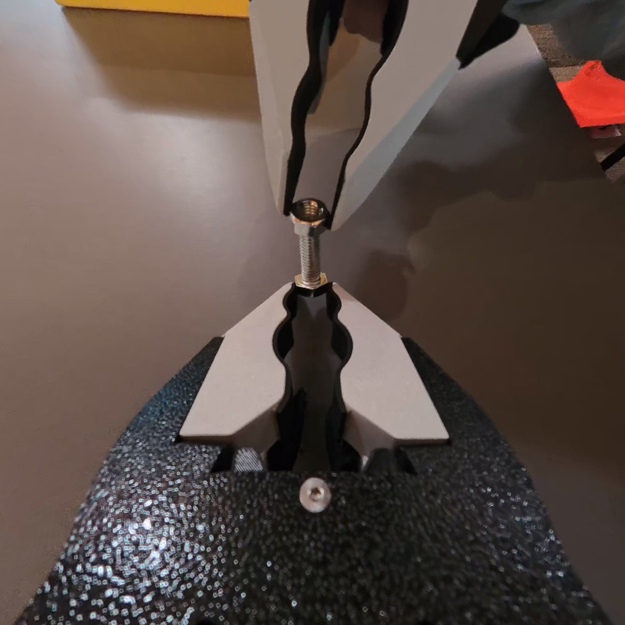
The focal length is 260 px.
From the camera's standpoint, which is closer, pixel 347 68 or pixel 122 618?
pixel 122 618

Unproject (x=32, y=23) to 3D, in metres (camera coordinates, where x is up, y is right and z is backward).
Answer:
(0.262, -0.254, -0.238)

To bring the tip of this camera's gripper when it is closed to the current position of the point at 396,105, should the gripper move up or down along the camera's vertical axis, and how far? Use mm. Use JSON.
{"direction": "up", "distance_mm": 53}

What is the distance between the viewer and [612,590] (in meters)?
0.112

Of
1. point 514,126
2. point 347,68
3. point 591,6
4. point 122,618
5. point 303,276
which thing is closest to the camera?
point 122,618

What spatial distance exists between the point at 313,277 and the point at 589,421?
15.8cm

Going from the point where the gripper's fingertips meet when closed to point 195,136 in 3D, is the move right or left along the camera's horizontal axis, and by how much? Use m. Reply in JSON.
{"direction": "left", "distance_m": 0.087}

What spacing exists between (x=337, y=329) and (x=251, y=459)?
0.189 ft

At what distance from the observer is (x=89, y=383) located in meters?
0.140

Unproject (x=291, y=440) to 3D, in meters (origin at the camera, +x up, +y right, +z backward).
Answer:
(-0.064, -0.010, -0.131)

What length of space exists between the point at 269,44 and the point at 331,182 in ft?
0.327

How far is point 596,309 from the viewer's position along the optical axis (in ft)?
0.498

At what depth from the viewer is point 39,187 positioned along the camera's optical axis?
18.1cm

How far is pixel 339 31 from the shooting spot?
233mm

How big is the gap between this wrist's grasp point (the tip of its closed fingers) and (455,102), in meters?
0.194

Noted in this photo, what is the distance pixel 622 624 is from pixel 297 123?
0.242 m

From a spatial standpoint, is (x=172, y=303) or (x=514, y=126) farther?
(x=514, y=126)

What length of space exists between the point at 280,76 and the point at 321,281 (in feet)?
0.261

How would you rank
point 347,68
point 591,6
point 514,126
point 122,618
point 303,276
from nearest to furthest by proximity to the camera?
point 122,618
point 303,276
point 591,6
point 514,126
point 347,68

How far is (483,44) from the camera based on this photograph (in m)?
0.097

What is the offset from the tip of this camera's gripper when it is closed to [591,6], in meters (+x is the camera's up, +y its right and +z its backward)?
(0.162, 0.162, 0.000)

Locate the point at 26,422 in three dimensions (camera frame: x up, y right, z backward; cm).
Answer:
(-5.6, -14.6, -13.4)

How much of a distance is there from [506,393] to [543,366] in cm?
2.7

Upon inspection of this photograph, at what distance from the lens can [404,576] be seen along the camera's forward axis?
0.133 feet

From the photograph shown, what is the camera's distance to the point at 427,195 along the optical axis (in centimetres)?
17.8

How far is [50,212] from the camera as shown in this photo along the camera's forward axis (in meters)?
0.175

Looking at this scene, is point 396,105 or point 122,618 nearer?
point 122,618
